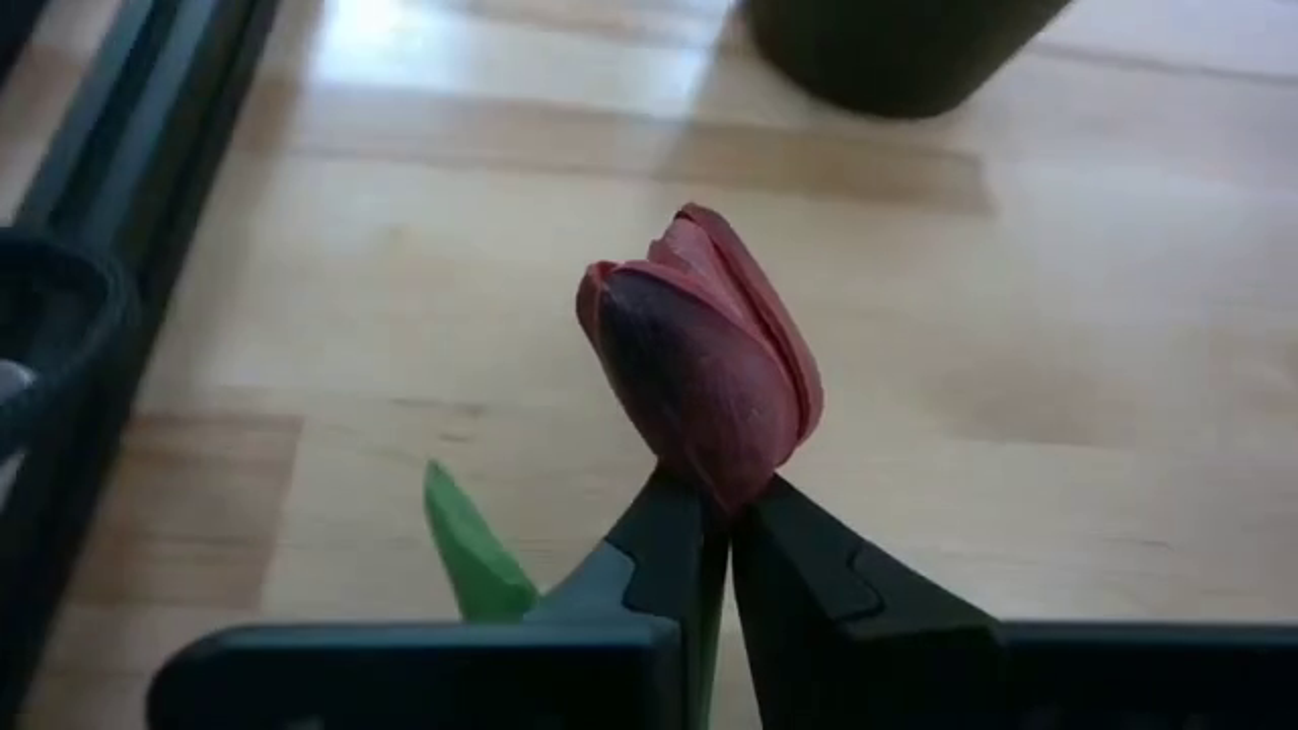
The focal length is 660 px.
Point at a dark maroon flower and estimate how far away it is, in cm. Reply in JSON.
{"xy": [706, 386], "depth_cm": 8.6}
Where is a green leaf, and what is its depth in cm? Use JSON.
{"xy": [473, 552], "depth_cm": 13.4}
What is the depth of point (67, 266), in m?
0.13
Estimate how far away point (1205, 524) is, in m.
0.17
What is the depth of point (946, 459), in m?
0.16
